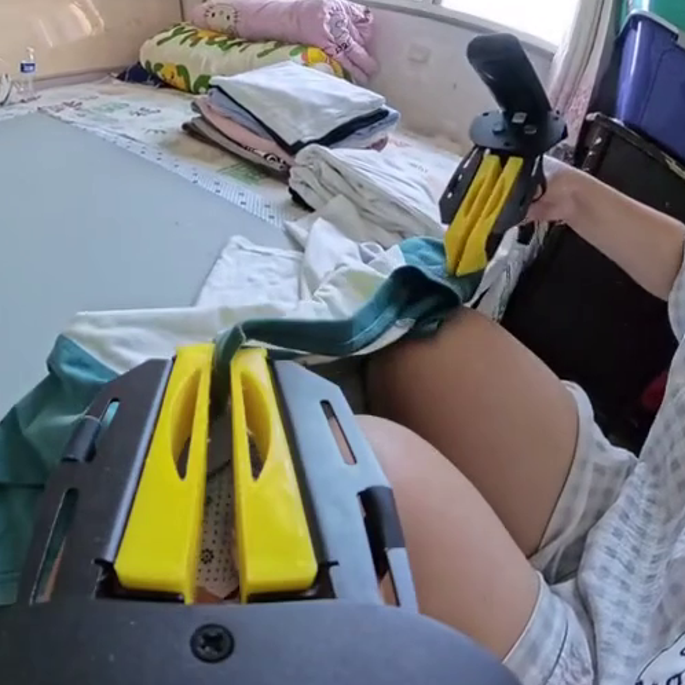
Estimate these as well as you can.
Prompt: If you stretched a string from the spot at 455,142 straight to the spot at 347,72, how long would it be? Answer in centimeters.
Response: Roughly 57.5 centimeters.

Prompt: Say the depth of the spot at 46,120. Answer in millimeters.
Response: The spot at 46,120 sits about 868 millimeters away.

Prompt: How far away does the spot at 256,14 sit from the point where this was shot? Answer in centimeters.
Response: Around 128.1 centimeters.

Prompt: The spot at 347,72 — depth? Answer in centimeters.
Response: Its depth is about 148.4 centimeters.

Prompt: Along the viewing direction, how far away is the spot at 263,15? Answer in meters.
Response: The camera is 1.273 meters from the spot at 263,15.

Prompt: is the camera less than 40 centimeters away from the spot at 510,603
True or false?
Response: True

